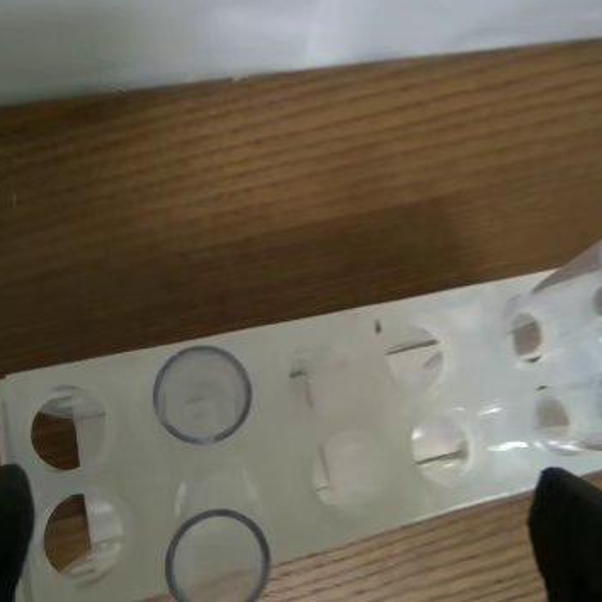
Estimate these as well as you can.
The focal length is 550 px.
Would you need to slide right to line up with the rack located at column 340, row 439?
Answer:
yes
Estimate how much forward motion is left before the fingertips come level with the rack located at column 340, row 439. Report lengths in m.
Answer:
0.037 m
